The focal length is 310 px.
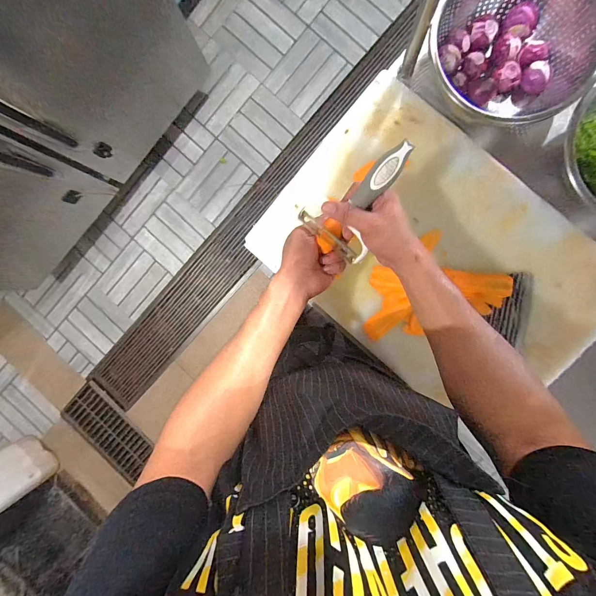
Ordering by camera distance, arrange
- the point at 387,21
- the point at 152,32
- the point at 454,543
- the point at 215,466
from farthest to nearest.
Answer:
the point at 387,21 → the point at 152,32 → the point at 215,466 → the point at 454,543

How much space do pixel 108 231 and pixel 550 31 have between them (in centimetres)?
165.7

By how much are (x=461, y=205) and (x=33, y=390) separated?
79.94 inches

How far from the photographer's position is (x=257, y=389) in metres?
0.374

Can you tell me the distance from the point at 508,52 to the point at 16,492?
7.151 ft

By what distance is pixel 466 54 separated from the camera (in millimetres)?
527

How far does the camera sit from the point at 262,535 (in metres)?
0.190

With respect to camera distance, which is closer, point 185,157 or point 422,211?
point 422,211

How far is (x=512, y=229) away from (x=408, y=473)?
0.495 meters

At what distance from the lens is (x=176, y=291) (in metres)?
1.488

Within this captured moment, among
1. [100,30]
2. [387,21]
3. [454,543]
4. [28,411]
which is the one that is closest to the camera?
[454,543]

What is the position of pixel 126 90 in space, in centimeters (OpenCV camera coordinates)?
(-63.4, -76.7, 113.1)

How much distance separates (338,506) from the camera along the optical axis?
0.236 metres

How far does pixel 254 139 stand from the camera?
1.326m

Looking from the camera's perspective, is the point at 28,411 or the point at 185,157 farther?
the point at 28,411

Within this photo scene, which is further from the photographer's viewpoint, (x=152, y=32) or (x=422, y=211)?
(x=152, y=32)

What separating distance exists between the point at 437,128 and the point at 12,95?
106.3 centimetres

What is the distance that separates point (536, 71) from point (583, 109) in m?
0.105

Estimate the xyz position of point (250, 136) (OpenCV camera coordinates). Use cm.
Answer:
(-20.6, -69.7, 131.8)

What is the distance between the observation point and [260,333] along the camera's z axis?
1.284 ft

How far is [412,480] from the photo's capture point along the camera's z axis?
25.2 centimetres

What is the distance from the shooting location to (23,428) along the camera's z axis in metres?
1.575

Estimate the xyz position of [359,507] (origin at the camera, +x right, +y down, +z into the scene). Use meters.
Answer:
(0.048, 0.162, 0.236)
